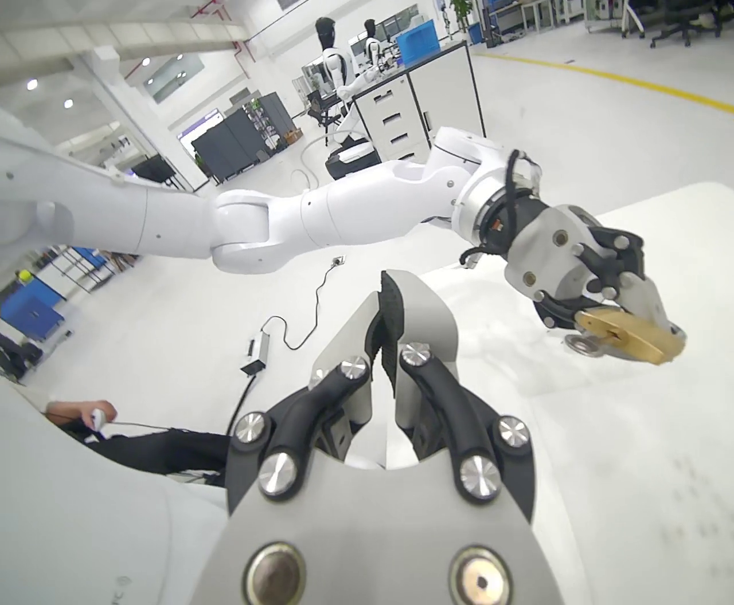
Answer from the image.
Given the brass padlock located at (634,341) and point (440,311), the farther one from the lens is the brass padlock located at (634,341).
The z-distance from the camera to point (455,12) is 182 in.
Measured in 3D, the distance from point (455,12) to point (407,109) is 195 in.
